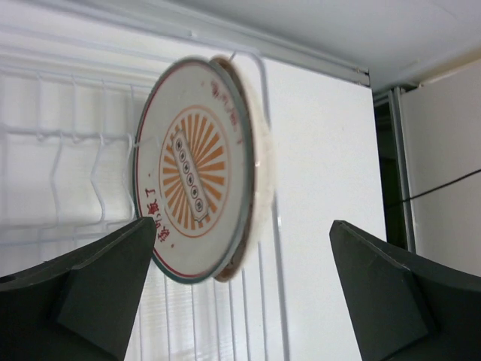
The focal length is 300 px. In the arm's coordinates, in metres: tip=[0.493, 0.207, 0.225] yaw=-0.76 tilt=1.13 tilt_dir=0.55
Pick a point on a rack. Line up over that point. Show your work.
Rack: at (76, 88)
Where the gripper would land: (162, 236)
Offset right in the image ≈ -0.090 m
Offset up in the image ≈ 0.164 m
Image right, in the arm's axes = (cos(yaw), sin(yaw)) = (cos(-0.76), sin(-0.76)) = (0.725, -0.689)
Image up, in the arm's axes = (-sin(yaw), cos(yaw)) = (0.689, 0.725)
Move = offset right × image right + offset up × image up = -0.090 × (0.725, -0.689) + 0.164 × (0.689, 0.725) = (0.048, 0.181) m
Target = tip + move = (0.493, 0.207) + (0.048, 0.181) = (0.541, 0.388) m
Distance to move = √(0.048² + 0.181²) = 0.187 m
Lined up before the move (within 0.02 m)? 0.187 ≥ 0.02, so no
